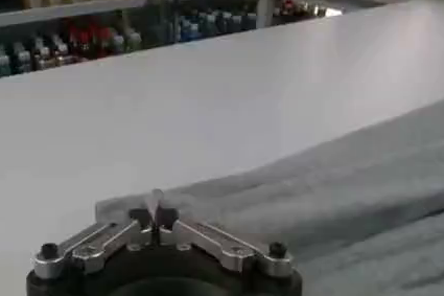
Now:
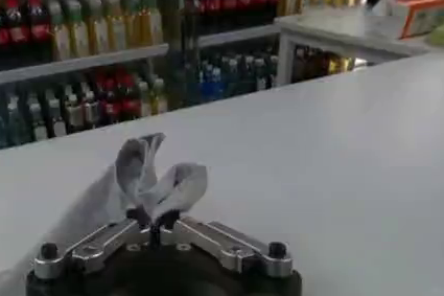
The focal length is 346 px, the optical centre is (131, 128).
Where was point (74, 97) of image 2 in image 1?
[46, 50]
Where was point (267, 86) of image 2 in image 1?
hidden
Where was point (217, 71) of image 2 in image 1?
[195, 27]
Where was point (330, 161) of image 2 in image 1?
[340, 89]
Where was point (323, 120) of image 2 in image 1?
[325, 54]
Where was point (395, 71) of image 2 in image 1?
[386, 14]
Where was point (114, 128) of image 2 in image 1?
[103, 61]
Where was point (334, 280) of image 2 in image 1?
[371, 194]
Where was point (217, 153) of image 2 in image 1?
[221, 83]
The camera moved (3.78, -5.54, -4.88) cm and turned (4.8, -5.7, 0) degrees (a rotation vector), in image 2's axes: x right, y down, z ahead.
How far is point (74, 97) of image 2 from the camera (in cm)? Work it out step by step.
In image 1: (46, 50)
Lens distortion: small
Without the rotation = (46, 50) rotated by (-4.8, 5.7, 0) degrees = (83, 81)
Parallax in y = 81 − 97 = -16 px
Pixels from centre = 81 − 128 = -47 px
Depth = (focal length × move down − pixels from centre × move ahead) / parallax = (346 × (-5.54) − (-47) × (-4.88)) / (-16) = (-1916.84 − 229.36) / (-16) = -2146.2 / (-16) = 134.1 cm
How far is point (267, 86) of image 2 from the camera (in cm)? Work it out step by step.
In image 1: hidden, so can't triangulate
Estimated depth ≈ 156.9 cm
